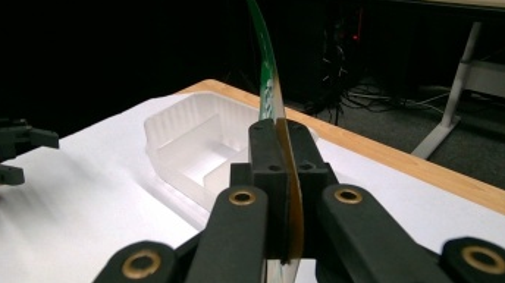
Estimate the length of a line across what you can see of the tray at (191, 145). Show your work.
Physical size ≈ 16.1 cm
Edges: (168, 182), (225, 96)
Apparent size = √((225 - 168)² + (182 - 96)²) = 103 px
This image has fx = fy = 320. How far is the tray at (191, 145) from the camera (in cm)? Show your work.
Distance = focal length × physical size / apparent size = 320 × 16.1 / 103 = 50.0 cm
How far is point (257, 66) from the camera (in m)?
1.864
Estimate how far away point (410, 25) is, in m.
1.503
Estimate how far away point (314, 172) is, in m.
0.077
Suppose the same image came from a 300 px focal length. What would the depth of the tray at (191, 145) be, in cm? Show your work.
Distance = focal length × physical size / apparent size = 300 × 16.1 / 103 = 46.9 cm
